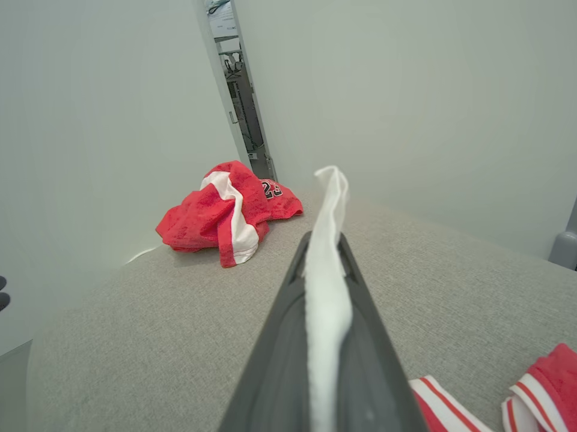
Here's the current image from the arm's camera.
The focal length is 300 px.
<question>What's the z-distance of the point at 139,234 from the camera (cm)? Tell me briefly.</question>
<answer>The estimated depth of the point at 139,234 from the camera is 85.1 centimeters.</answer>
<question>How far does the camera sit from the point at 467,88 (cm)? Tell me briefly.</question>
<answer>From the viewpoint of this photo, the point at 467,88 is 52.5 centimeters away.</answer>
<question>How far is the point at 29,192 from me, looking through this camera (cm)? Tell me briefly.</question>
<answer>The point at 29,192 appears at a camera distance of 68.9 centimeters.</answer>
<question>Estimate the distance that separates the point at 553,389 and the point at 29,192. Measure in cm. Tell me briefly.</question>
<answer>Straight-line distance, the point at 553,389 to the point at 29,192: 91.7 centimeters.</answer>
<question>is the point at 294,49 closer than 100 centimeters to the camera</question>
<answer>yes</answer>
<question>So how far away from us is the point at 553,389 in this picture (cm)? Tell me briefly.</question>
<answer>The point at 553,389 lies at roughly 16.4 centimeters from the camera.</answer>
